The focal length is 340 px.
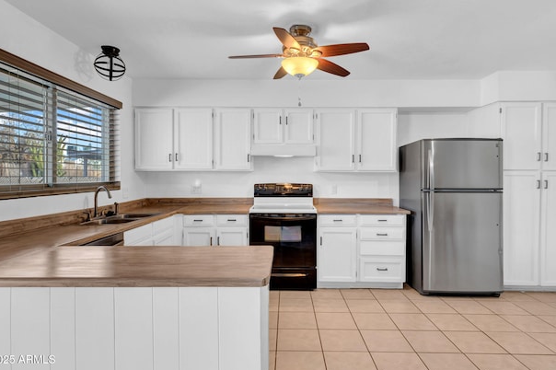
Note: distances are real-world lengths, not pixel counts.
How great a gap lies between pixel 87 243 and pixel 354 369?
1.86m

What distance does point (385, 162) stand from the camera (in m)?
3.89

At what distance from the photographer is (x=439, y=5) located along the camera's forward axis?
2.13 meters

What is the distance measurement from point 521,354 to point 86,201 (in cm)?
359

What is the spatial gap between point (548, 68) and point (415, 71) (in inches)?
52.5

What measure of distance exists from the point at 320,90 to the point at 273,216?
154 centimetres

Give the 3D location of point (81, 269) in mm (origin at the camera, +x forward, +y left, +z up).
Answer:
(1376, 792, -339)

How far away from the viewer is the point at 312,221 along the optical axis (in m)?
3.62

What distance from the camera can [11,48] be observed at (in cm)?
218

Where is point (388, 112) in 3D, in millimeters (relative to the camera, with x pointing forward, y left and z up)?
(3866, -1284, 837)

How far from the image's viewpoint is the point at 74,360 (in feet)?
4.14

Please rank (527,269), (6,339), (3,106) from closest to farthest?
(6,339) → (3,106) → (527,269)

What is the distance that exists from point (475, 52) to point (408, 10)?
117 cm

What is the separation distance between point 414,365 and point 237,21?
2.63 m

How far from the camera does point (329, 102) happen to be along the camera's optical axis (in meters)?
3.86

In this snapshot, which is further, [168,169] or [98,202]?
[168,169]

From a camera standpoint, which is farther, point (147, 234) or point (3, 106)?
point (147, 234)

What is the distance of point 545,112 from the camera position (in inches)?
137

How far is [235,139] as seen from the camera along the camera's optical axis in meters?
3.92

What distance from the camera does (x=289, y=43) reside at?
2188 millimetres

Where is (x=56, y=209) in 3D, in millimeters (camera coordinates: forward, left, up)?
(2607, 1692, -185)

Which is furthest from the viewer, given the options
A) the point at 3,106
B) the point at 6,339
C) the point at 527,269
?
the point at 527,269
